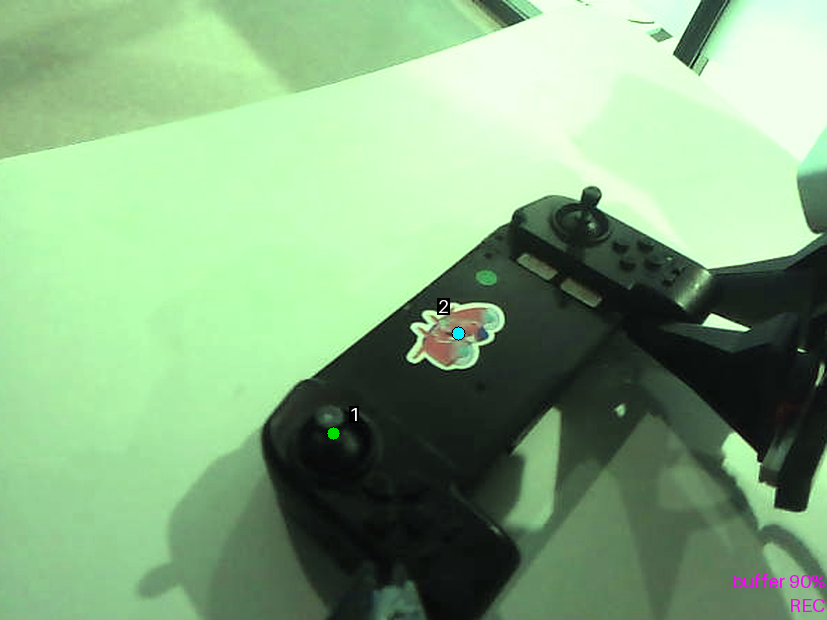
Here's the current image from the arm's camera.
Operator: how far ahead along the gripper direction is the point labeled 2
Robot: 18.3 cm.
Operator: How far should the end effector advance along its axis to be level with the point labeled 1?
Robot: 11.5 cm.
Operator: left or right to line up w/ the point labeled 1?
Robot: Left.
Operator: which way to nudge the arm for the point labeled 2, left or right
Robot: Right.
